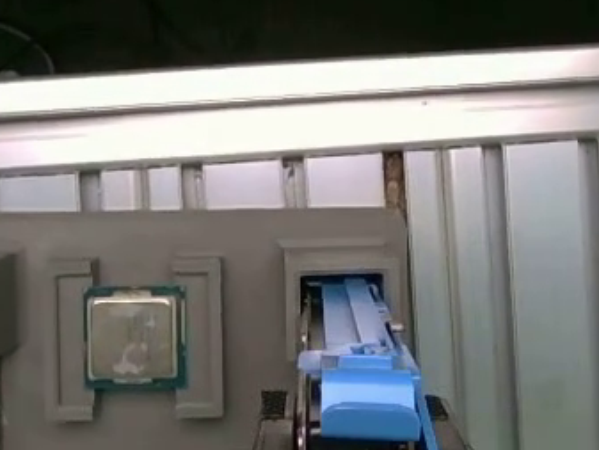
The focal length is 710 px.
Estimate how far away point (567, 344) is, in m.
0.285
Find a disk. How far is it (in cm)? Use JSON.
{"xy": [367, 401], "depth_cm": 12.4}
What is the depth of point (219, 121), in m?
0.279
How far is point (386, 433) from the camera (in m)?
0.121
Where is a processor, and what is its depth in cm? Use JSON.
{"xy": [134, 337], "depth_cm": 25.5}
